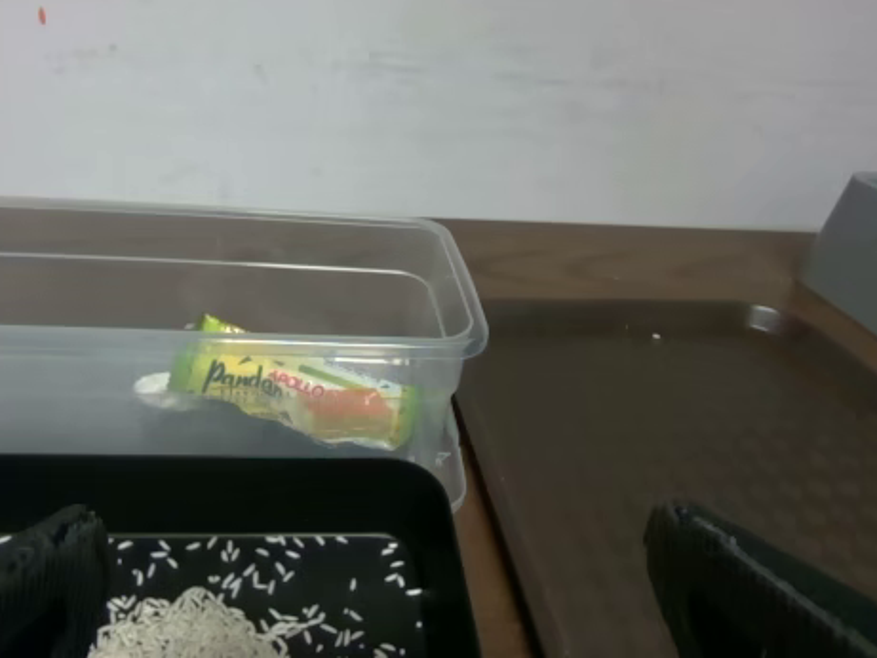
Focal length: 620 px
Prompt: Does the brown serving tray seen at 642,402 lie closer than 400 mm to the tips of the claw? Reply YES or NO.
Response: YES

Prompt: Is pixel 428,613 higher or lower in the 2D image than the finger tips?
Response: lower

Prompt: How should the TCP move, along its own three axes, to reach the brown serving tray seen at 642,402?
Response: right: 169 mm, down: 147 mm and forward: 255 mm

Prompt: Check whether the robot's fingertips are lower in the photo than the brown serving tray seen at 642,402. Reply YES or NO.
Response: YES

